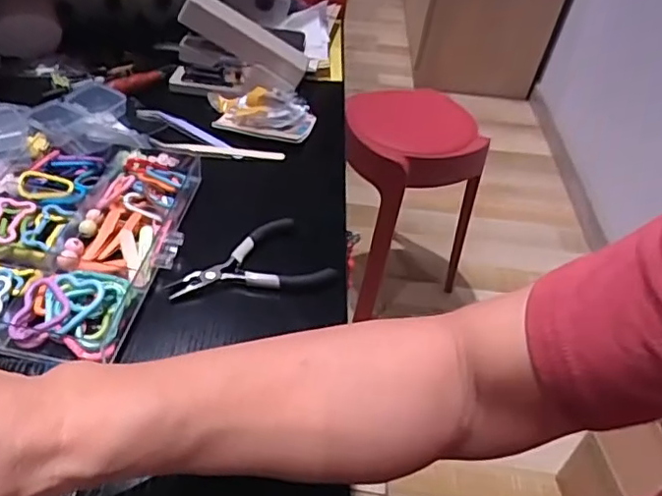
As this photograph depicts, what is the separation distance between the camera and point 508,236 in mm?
1630

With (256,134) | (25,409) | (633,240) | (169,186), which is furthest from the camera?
(256,134)

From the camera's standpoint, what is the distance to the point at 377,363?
297 millimetres

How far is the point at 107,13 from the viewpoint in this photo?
25.28 inches

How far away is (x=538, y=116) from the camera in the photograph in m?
2.03

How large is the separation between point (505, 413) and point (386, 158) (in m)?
0.85

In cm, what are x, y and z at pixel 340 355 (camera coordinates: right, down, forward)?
(0.4, 5.4, 29.9)

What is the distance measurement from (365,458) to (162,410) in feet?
0.34

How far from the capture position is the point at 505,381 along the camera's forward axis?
310 millimetres

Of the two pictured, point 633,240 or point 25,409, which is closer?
point 25,409

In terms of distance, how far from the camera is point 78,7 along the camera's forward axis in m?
0.65

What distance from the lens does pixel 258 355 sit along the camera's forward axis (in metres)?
0.29

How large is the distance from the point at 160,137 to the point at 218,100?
0.08 m

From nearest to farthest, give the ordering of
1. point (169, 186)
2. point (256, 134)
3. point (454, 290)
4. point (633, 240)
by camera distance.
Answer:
point (633, 240)
point (169, 186)
point (256, 134)
point (454, 290)

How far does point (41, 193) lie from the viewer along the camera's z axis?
432 mm

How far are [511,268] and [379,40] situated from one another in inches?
42.77

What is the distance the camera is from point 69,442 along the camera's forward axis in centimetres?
21.8

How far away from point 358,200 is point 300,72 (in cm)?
106.2

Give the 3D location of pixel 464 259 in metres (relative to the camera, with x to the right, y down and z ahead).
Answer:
(0.328, 0.031, 1.539)

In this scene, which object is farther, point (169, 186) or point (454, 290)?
point (454, 290)

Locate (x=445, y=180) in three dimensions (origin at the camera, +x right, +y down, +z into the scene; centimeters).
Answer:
(21.4, -12.9, 118.0)

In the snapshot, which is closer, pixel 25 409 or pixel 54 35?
pixel 25 409

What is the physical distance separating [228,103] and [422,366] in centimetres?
36.0
